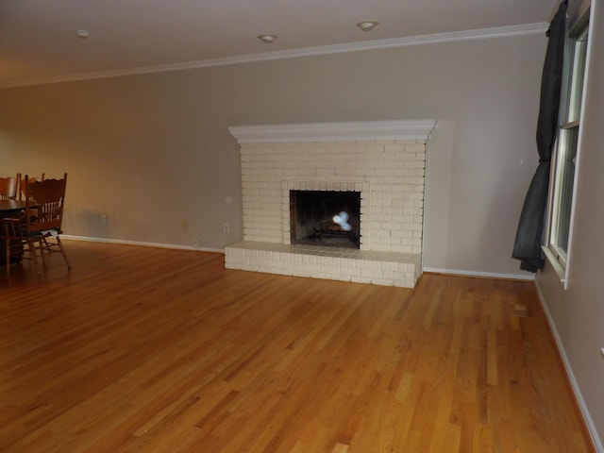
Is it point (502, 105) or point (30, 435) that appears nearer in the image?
point (30, 435)

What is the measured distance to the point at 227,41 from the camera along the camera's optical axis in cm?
396

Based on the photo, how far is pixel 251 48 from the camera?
4.21m

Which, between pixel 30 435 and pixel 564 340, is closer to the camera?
pixel 30 435

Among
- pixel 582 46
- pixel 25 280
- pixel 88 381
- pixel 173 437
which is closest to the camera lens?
pixel 173 437

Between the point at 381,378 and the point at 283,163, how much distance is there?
109 inches

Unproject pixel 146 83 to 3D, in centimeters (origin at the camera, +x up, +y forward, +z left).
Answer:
(180, 512, 195)

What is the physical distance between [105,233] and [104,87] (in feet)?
6.54

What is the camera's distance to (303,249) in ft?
14.1

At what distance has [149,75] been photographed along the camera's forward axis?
5086 millimetres

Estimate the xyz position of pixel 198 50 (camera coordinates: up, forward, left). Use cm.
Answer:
(184, 426, 108)

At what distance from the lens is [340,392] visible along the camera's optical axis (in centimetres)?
209

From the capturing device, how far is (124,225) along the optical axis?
5.65 meters

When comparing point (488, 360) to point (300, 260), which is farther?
point (300, 260)

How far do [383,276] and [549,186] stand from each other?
5.01ft

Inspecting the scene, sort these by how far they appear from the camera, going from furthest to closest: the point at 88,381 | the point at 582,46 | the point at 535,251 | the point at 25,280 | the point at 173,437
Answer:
the point at 25,280, the point at 535,251, the point at 582,46, the point at 88,381, the point at 173,437

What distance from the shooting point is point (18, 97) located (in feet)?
19.6

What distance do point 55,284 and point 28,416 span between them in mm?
2291

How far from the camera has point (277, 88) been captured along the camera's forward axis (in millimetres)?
4484

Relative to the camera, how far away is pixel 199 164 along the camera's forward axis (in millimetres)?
5043

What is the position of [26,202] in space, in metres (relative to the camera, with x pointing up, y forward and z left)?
(0.23, 3.97, 2.68)

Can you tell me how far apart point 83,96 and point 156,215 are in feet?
6.30

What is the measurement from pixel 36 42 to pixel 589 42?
449 centimetres
